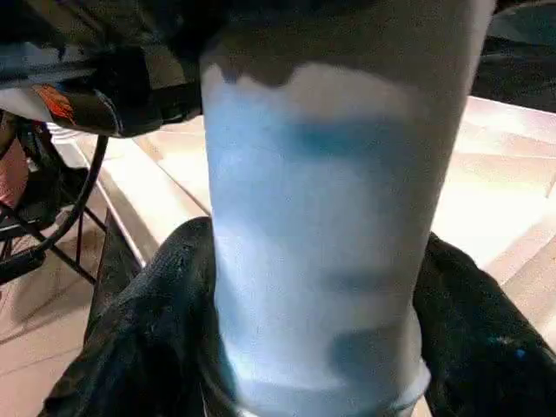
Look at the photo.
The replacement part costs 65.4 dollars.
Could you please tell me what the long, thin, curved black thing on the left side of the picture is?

It looks like a black cable.

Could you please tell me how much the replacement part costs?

The replacement part costs 65.4 dollars.

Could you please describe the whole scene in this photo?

A pale white and bluish cup-like object fills the middle of the view, held between two dark gripper fingers. Behind it is a light, cream-coloured surface, with dark equipment along the top. On the left there are black cables and some dark thin bars above a pale floor.

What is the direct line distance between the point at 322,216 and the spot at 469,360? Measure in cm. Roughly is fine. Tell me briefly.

Just about 4 centimeters.

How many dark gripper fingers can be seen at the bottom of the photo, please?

Two gripper fingers.

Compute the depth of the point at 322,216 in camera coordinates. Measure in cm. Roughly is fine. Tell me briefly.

That's 6 centimeters.

